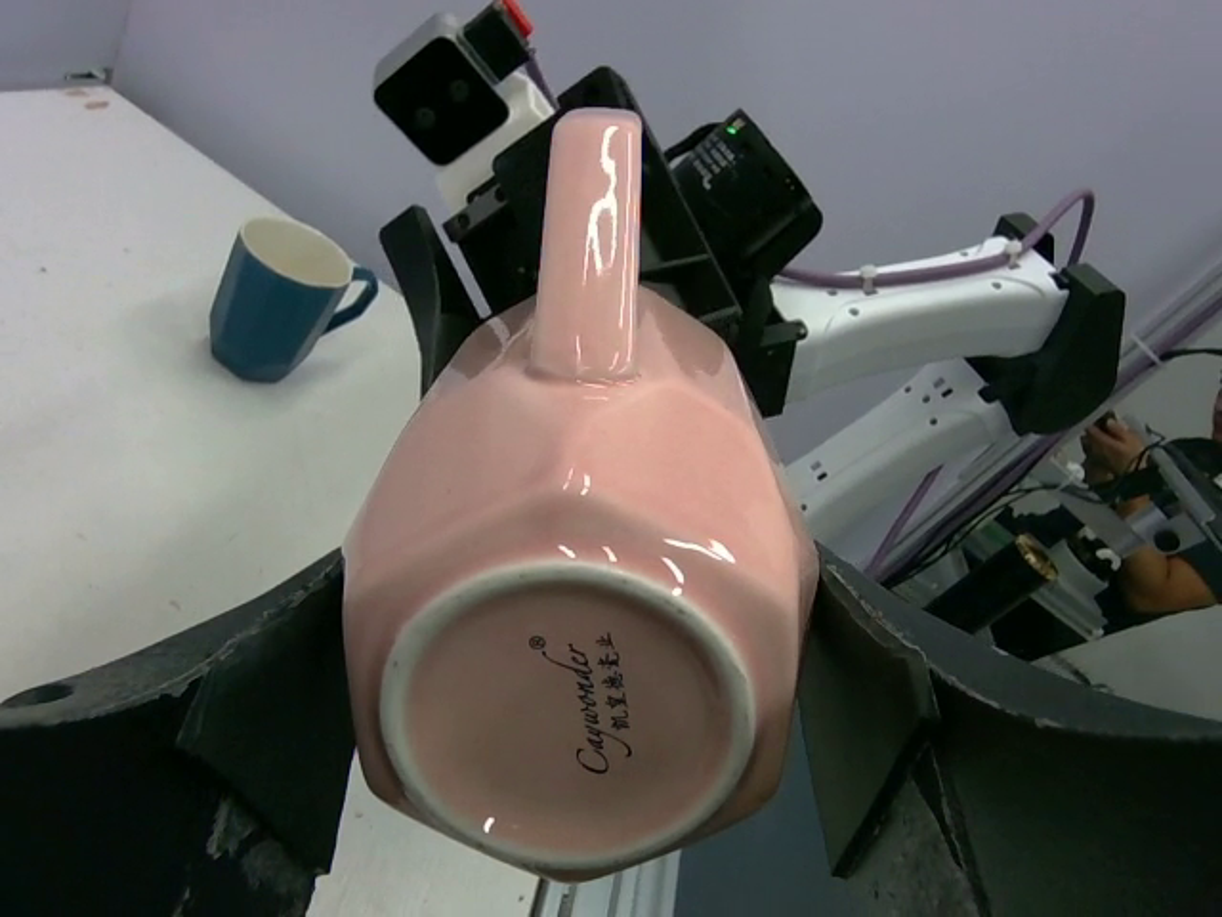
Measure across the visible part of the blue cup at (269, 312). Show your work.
Physical size ≈ 12.7 cm
Edge pixels: (227, 367), (328, 237)
Apparent size = √((328 − 227)² + (367 − 237)²) = 165 px
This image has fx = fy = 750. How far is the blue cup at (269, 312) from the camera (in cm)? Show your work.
Depth = focal length × physical size / apparent size = 750 × 12.7 / 165 = 57.7 cm
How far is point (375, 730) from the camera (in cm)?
9.4
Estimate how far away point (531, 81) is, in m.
0.306
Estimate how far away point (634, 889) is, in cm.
47.5
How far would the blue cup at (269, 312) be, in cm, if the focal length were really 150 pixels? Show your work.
Depth = focal length × physical size / apparent size = 150 × 12.7 / 165 = 11.5 cm
